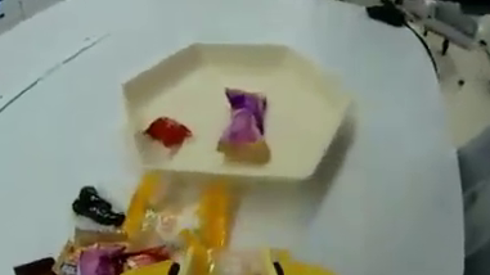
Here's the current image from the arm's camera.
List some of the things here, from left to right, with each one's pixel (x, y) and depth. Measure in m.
black wrapped candy: [89, 203]; 0.192 m
red candy: [170, 133]; 0.229 m
purple candy: [247, 118]; 0.225 m
beige octagonal tray: [308, 106]; 0.269 m

